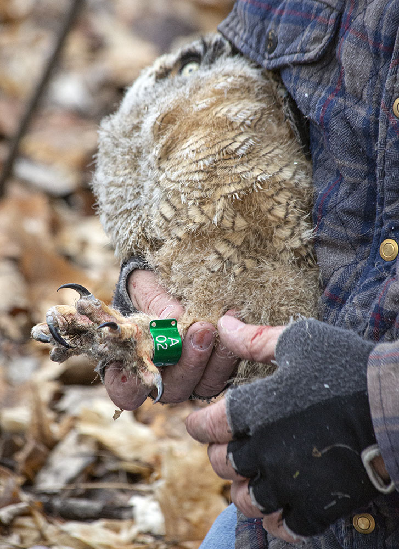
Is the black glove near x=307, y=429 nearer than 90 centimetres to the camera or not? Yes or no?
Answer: Yes
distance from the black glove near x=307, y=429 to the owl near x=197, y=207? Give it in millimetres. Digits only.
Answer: 167
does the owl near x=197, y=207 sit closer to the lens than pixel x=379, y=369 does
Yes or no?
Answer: No
